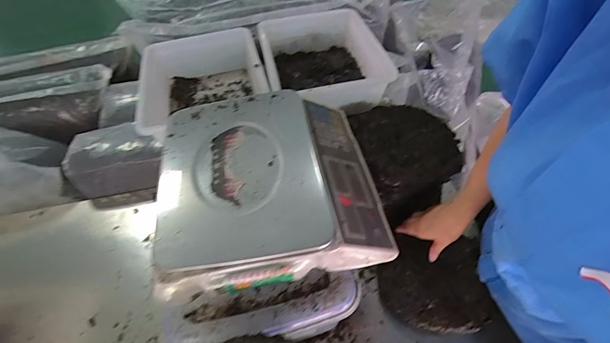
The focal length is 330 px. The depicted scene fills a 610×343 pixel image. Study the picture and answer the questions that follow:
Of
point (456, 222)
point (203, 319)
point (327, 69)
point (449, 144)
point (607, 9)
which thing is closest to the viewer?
point (607, 9)

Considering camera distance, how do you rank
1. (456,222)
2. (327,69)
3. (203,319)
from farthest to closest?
(327,69)
(456,222)
(203,319)

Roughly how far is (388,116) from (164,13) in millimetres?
816

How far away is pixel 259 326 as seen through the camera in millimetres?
467

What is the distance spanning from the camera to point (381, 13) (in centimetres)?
107.5

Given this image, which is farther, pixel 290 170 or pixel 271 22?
pixel 271 22

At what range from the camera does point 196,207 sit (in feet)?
1.523

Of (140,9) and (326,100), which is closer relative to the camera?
(326,100)

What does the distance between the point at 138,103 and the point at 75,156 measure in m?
0.237

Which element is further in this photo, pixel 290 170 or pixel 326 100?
pixel 326 100

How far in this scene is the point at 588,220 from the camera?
198mm

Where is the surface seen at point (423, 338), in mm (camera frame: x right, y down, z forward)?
(216, 305, 600)

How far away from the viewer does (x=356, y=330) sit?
61.2 cm

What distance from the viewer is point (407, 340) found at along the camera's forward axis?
59.9cm

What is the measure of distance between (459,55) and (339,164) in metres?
0.921

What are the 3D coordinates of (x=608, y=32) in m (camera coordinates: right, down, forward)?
(0.196, -0.090, 0.212)

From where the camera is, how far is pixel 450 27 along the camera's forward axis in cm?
129.2

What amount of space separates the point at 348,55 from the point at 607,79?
33.34 inches

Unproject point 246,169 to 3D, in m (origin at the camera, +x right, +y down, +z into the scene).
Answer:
(-0.090, -0.003, 0.501)

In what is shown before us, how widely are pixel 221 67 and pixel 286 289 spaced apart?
29.50 inches

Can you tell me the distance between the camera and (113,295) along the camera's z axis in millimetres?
662

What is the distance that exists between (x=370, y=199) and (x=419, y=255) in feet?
0.830

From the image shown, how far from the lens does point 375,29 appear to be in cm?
104.6
